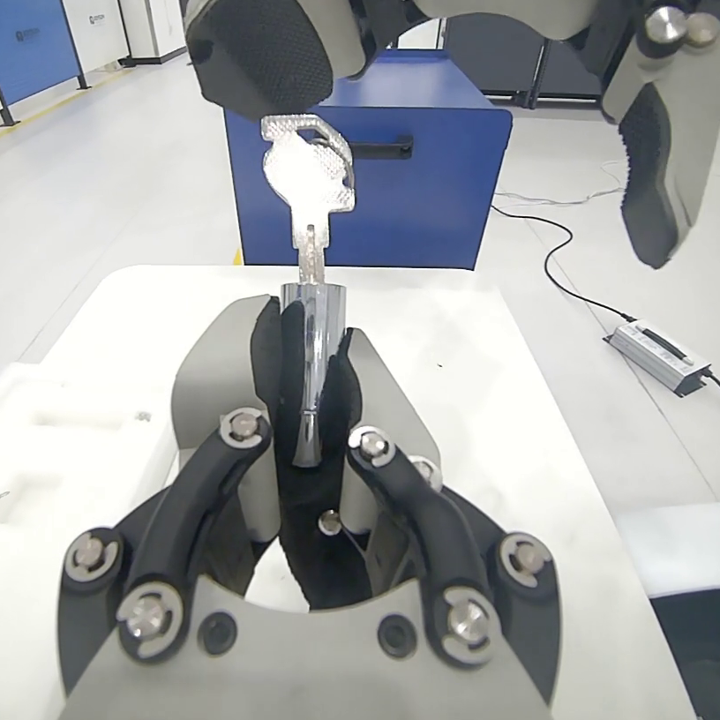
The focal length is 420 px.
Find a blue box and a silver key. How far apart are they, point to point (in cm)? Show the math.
Blue box: pixel (423, 208), depth ≈ 65.6 cm
Silver key: pixel (312, 176), depth ≈ 12.4 cm
Gap across the image ≈ 23.2 cm
Depth gap = 65.6 - 12.4 = 53.2 cm
Distance = sqrt(gap across the image^2 + depth gap^2) = sqrt(23.2^2 + 53.2^2) = 58.0 cm
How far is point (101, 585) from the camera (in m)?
0.066
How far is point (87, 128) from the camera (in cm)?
349.4
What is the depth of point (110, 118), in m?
3.724
